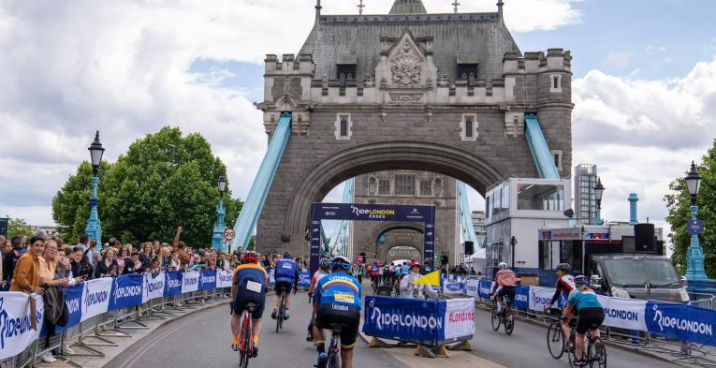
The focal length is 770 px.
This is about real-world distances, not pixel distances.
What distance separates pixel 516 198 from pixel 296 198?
15734 millimetres

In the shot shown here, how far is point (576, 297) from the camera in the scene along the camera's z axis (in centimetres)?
1123

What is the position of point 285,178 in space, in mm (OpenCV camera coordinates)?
(-3620, -282, 38875)

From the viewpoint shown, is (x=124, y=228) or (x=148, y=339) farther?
(x=124, y=228)

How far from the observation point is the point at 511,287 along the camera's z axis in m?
17.0

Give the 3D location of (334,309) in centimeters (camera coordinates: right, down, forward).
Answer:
(-25, 133, 820)

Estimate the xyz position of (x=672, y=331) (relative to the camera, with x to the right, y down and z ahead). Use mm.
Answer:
(5555, 2596, 13672)

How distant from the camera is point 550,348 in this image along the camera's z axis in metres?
12.9

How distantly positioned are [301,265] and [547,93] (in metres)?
14.5

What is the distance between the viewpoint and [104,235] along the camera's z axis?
44.7 meters

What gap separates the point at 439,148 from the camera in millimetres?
38344

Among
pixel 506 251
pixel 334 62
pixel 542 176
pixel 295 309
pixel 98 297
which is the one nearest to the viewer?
pixel 98 297

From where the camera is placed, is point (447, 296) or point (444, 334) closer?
point (444, 334)

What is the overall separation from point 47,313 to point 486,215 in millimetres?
23863

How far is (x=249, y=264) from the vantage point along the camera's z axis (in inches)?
418

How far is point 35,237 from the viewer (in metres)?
9.11

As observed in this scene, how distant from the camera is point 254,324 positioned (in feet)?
33.7

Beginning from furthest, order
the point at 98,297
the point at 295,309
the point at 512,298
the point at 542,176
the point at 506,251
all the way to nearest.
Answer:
the point at 542,176 → the point at 506,251 → the point at 295,309 → the point at 512,298 → the point at 98,297

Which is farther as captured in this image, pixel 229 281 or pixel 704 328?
pixel 229 281

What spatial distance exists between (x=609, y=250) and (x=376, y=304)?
31.1ft

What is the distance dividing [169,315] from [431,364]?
8.30 meters

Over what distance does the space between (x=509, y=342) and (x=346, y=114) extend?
25.2 m

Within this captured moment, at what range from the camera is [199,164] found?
50375 mm
